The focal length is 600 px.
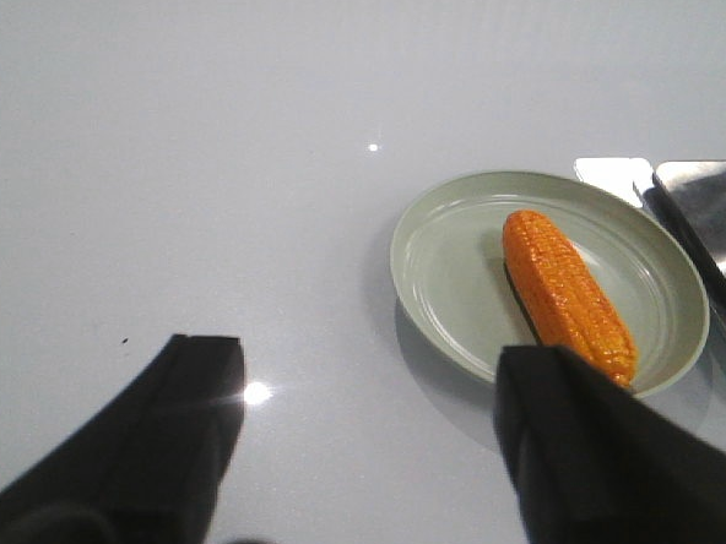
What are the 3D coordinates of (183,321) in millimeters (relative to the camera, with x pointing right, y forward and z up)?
(-112, 380, -31)

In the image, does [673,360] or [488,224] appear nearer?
[673,360]

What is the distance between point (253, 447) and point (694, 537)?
0.283 m

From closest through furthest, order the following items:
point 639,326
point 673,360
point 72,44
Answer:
point 673,360, point 639,326, point 72,44

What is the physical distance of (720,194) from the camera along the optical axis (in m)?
0.425

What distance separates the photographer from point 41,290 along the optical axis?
0.392m

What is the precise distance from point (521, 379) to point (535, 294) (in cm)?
26.8

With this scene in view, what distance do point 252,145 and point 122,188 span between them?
10.9 cm

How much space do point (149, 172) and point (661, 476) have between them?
1.520 feet

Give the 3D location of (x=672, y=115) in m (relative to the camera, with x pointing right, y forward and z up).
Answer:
(0.295, 0.565, 0.149)

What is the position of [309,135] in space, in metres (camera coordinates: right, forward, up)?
(-0.047, 0.520, 0.119)

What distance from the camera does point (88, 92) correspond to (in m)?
0.550

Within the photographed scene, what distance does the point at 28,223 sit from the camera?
0.433 m

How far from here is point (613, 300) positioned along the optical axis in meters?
0.393

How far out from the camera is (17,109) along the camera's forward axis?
52.6cm

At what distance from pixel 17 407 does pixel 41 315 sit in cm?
6.3

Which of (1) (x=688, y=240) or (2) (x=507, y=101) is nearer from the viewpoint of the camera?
(1) (x=688, y=240)

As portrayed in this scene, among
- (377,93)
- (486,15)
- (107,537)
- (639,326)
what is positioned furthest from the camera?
(486,15)

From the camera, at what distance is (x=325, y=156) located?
50.0 cm

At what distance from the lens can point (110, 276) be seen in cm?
40.3

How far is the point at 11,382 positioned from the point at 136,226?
0.134 meters

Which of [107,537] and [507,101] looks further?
[507,101]

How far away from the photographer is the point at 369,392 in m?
0.351
